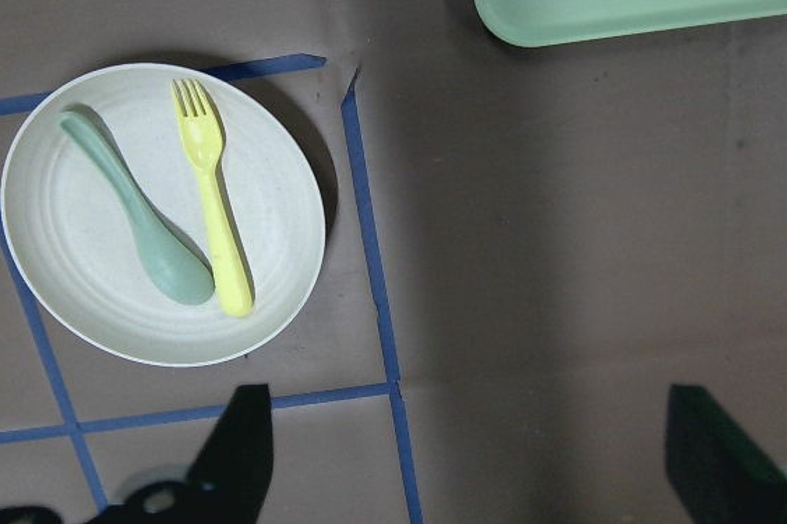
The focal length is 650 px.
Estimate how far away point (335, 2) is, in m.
0.394
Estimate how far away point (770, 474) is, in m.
0.111
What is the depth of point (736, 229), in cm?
44.0
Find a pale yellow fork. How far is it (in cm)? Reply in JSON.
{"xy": [212, 195], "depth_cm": 41.7}
